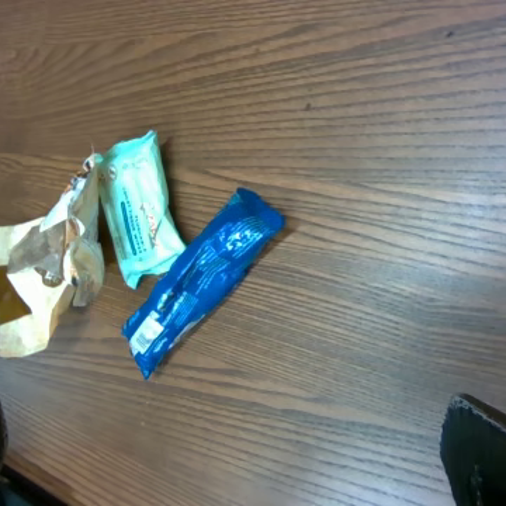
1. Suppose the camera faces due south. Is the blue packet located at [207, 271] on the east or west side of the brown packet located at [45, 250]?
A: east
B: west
B
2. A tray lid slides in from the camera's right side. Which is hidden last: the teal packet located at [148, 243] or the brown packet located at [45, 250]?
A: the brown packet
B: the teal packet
A
